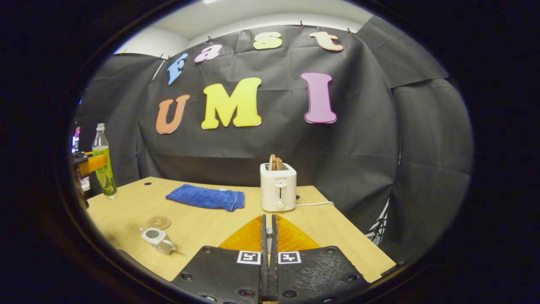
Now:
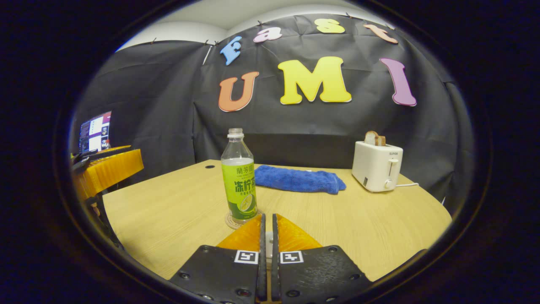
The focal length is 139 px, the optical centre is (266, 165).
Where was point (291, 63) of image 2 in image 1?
[214, 88]
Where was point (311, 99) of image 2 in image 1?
[226, 123]
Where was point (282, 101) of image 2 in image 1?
[202, 126]
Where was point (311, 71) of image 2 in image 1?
[229, 95]
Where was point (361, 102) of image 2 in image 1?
[270, 124]
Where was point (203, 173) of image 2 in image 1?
[142, 189]
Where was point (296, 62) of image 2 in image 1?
[219, 86]
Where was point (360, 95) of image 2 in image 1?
[271, 117]
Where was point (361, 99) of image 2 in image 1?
[271, 121]
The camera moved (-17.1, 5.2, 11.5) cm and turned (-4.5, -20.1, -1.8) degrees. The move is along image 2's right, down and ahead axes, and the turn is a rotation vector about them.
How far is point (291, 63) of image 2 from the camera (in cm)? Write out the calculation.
Same point in image 1: (214, 88)
Lens distortion: too large to triangulate
Depth by eye: about 54.8 cm
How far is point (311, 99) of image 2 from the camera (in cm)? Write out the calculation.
Same point in image 1: (226, 123)
Lens distortion: too large to triangulate
Depth by eye: about 55.9 cm
